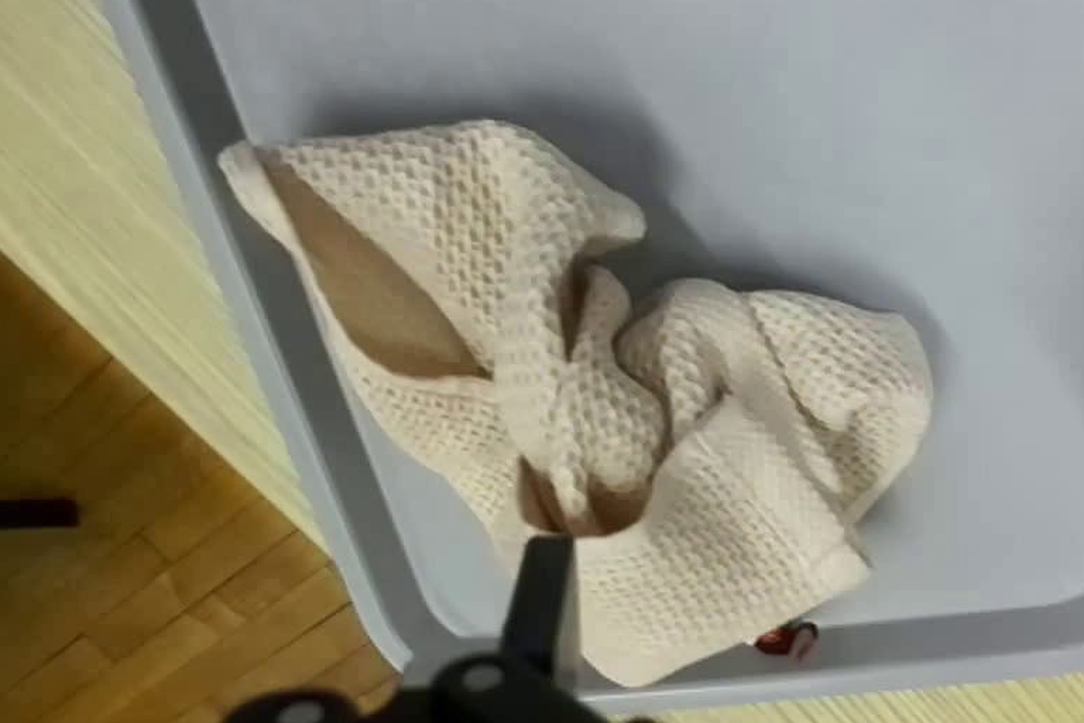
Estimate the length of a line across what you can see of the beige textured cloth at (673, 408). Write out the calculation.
Physical span ≈ 18.9 cm
Endpoints: (425, 129), (838, 593)
Span in pixels = √((838 - 425)² + (593 - 129)²) = 621 px
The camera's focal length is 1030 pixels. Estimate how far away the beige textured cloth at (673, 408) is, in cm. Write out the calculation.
Depth = focal length × physical span / span in pixels = 1030 × 18.9 / 621 = 31.3 cm
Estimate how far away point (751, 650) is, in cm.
38.8
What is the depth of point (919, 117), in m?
0.300
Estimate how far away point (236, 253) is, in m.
0.331
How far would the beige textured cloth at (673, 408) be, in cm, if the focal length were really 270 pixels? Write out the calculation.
Depth = focal length × physical span / span in pixels = 270 × 18.9 / 621 = 8.2 cm
